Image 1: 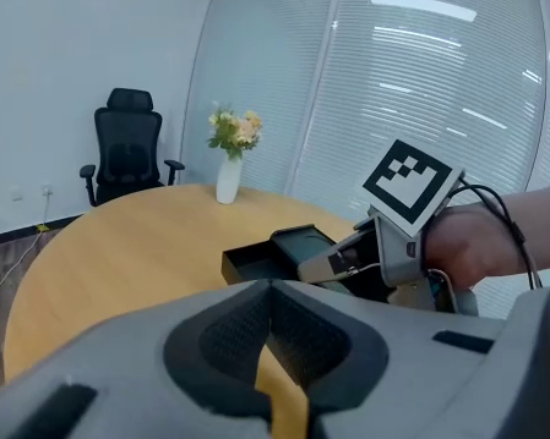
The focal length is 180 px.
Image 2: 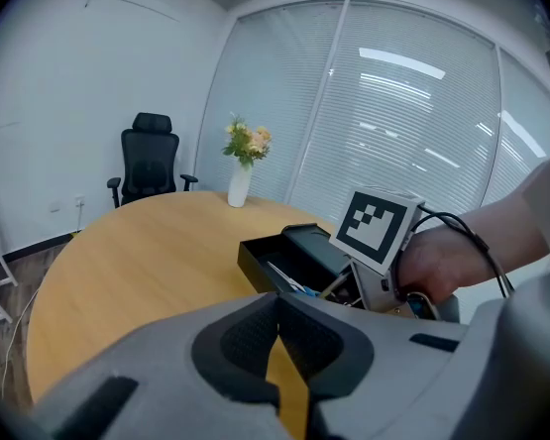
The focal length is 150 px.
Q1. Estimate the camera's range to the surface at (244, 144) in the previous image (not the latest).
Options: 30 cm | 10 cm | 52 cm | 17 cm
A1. 52 cm

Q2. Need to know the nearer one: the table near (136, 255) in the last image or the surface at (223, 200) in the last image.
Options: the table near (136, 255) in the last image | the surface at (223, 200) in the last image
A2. the table near (136, 255) in the last image

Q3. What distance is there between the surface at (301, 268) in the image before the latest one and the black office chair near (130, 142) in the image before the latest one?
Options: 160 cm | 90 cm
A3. 160 cm

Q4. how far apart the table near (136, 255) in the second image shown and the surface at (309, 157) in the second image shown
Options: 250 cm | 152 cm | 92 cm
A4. 92 cm

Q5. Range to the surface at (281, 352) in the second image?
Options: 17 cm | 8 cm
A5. 17 cm

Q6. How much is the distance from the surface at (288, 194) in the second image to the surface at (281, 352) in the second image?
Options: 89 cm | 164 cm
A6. 89 cm

